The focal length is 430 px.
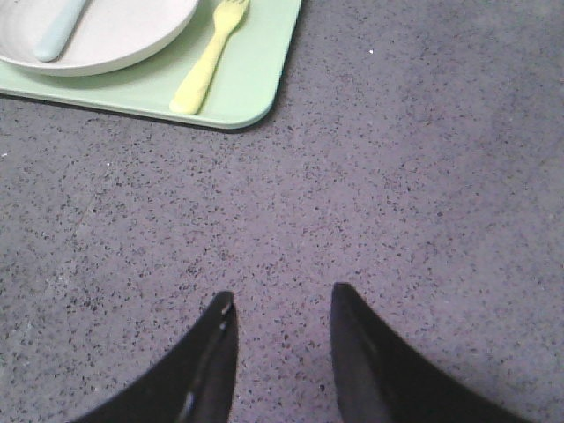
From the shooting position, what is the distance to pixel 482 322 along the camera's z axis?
0.25m

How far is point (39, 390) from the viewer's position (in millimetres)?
234

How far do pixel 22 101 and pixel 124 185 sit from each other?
4.87 inches

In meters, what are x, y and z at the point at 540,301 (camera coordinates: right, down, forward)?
(0.156, 0.060, 0.261)

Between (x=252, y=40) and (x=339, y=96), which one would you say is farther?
(x=252, y=40)

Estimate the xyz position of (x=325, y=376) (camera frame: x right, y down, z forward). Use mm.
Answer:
(25, 96, 238)

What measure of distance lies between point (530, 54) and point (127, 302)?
0.38 metres

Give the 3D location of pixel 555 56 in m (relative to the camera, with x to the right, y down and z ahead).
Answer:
(0.237, -0.124, 0.376)

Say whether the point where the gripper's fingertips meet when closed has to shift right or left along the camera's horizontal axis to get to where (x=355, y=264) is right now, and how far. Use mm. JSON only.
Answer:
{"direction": "right", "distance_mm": 45}

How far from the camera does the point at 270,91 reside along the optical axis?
34.0cm

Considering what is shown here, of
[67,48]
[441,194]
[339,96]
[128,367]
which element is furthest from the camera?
[67,48]

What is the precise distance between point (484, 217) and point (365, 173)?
83mm

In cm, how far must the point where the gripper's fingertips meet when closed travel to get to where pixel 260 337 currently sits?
14.1

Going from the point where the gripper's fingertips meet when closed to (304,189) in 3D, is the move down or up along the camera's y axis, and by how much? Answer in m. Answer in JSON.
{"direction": "up", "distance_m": 0.040}

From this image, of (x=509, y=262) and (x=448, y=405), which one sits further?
(x=509, y=262)

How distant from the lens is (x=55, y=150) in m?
0.32

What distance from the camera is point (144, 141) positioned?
0.33 metres

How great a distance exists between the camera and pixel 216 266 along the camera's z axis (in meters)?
0.27

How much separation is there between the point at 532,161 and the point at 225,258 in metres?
0.23

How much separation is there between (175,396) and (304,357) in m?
0.19

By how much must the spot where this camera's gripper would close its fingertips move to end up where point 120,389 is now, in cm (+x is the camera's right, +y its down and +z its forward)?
(-8.8, 6.9, 11.8)

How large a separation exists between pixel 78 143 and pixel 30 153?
3.4 centimetres

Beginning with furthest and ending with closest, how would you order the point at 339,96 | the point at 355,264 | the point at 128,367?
the point at 339,96 → the point at 355,264 → the point at 128,367

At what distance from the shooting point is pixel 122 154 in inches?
12.54

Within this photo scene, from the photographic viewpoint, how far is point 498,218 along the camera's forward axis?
0.29m

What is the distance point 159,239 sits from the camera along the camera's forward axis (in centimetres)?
28.2
